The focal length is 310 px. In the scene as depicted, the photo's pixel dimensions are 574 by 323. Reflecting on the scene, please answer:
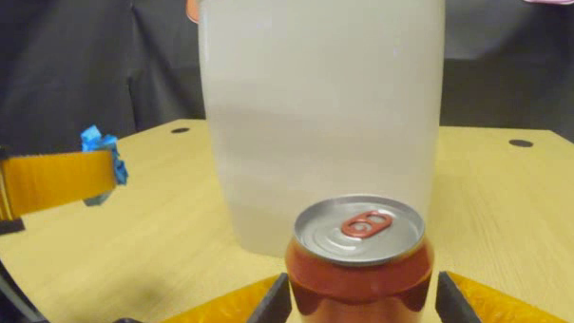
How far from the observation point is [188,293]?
9.23 inches

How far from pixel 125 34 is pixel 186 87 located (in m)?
0.433

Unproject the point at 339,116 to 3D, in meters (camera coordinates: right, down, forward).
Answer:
(0.037, -0.036, 0.208)

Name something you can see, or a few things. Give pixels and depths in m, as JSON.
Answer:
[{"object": "can", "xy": [359, 284], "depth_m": 0.104}]

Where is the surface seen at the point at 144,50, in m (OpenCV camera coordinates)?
(-0.609, -0.480, 1.056)

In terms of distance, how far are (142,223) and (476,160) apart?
0.542 metres

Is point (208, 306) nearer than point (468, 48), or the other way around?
point (208, 306)

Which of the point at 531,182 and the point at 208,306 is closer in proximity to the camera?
the point at 208,306

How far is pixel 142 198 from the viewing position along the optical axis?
1.417 ft

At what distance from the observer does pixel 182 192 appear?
44.5cm

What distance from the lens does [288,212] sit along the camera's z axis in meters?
0.256

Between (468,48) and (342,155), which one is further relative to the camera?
(468,48)

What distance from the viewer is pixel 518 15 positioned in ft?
1.567

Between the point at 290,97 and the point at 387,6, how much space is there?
99mm

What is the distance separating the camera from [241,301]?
125 mm

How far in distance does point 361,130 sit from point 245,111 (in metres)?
0.089

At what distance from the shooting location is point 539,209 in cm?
26.8

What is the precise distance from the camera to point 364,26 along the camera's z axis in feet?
0.578
